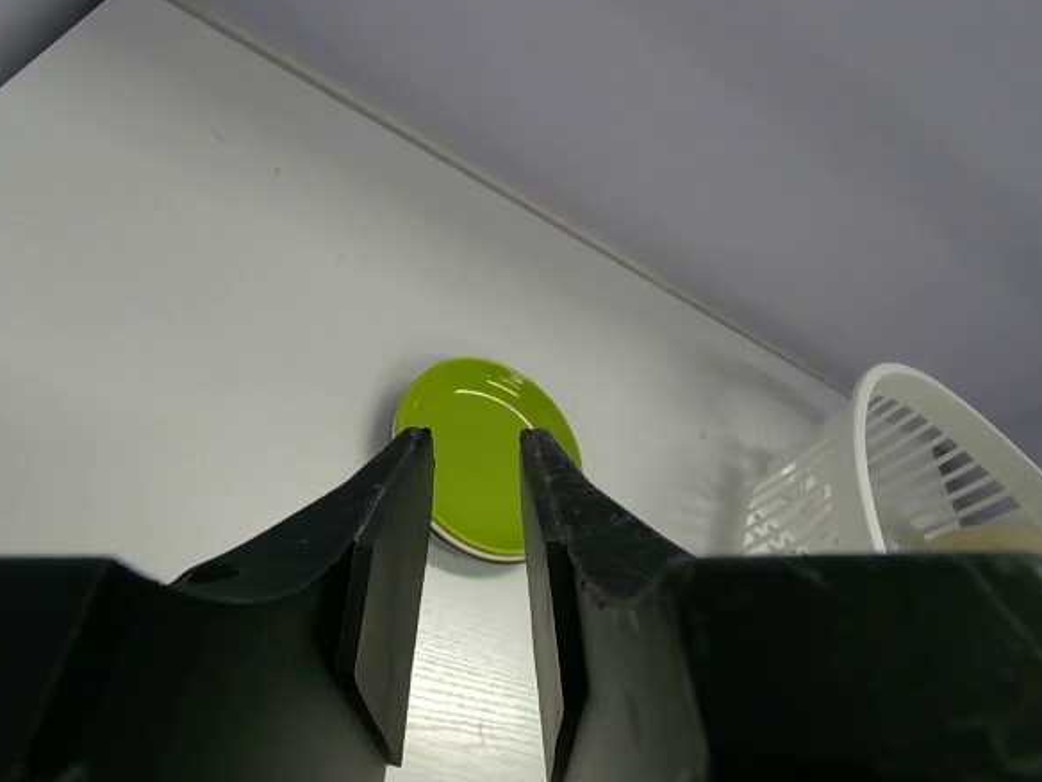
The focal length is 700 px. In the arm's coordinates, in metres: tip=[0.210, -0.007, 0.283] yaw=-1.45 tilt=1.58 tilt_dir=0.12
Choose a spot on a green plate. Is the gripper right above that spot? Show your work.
Green plate: at (496, 434)
Where the gripper would land: (195, 713)
Gap right in the image ≈ 0.163 m
Gap up in the image ≈ 0.210 m
Image right, in the arm's axes = (cos(yaw), sin(yaw)) = (cos(-1.45), sin(-1.45)) = (0.121, -0.993)
Image up, in the arm's axes = (-sin(yaw), cos(yaw)) = (0.993, 0.121)
Move = gap right × image right + gap up × image up = 0.163 × (0.121, -0.993) + 0.210 × (0.993, 0.121) = (0.228, -0.136) m
Target = tip + move = (0.210, -0.007) + (0.228, -0.136) = (0.438, -0.143) m
Distance to move = √(0.228² + (-0.136)²) = 0.265 m
Lined up (within 0.02 m)? 0.265 ≥ 0.02, so no
